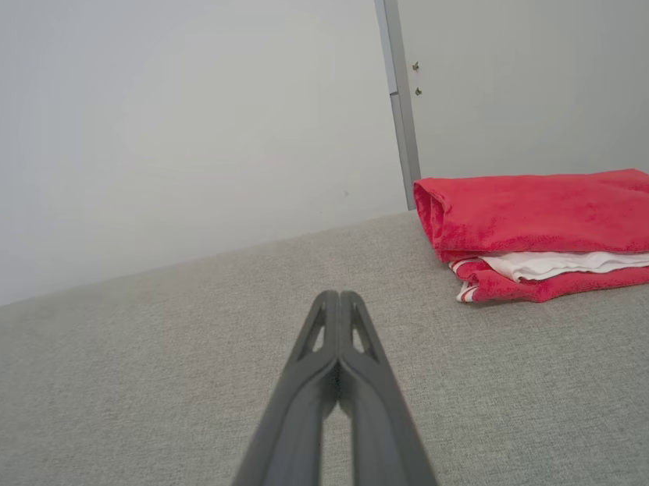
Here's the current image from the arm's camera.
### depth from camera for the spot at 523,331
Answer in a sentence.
The spot at 523,331 sits about 24.2 centimetres away.

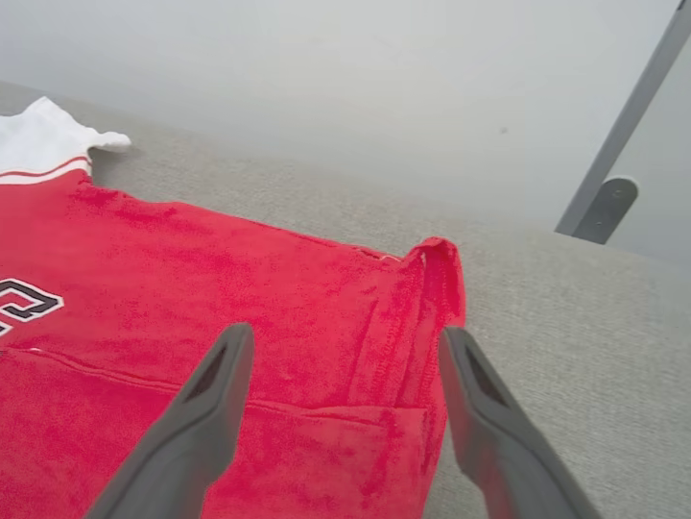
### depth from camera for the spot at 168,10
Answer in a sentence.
The spot at 168,10 sits about 48.3 centimetres away.

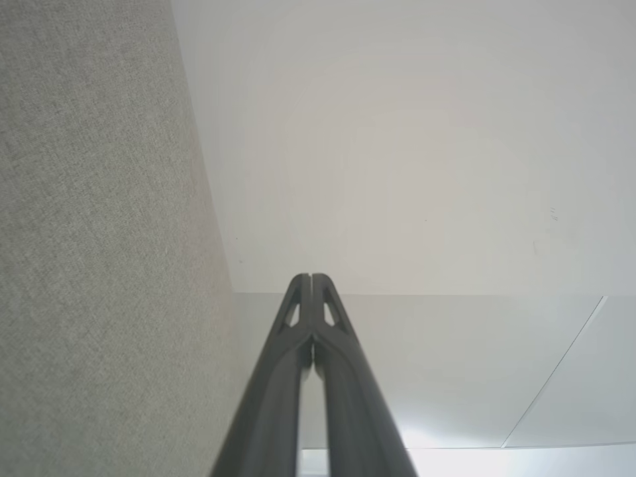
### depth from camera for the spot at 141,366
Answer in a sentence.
The spot at 141,366 sits about 23.2 centimetres away.

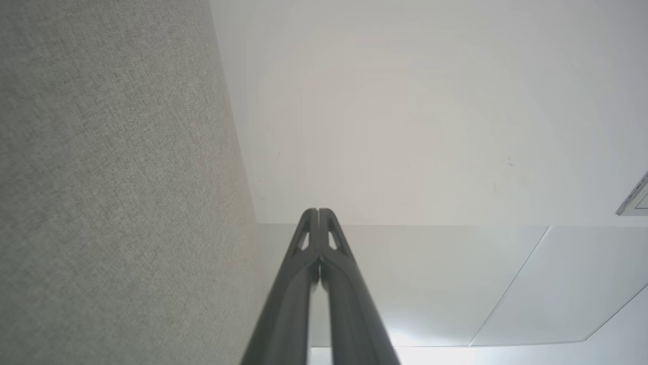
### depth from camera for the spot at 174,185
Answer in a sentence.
The spot at 174,185 sits about 21.4 centimetres away.

